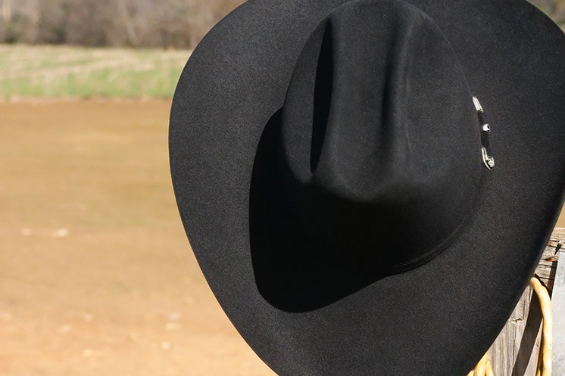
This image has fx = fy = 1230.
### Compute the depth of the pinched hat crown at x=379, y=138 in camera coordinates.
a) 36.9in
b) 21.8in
a) 36.9in

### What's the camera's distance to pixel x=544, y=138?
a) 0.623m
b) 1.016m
b) 1.016m

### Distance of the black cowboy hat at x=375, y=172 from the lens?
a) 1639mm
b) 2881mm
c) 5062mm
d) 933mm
d) 933mm

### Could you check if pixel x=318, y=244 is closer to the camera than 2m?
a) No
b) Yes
b) Yes

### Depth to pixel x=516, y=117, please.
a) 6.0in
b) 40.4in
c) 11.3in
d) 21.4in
b) 40.4in

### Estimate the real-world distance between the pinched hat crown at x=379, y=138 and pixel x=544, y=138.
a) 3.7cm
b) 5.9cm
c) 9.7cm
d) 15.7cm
d) 15.7cm

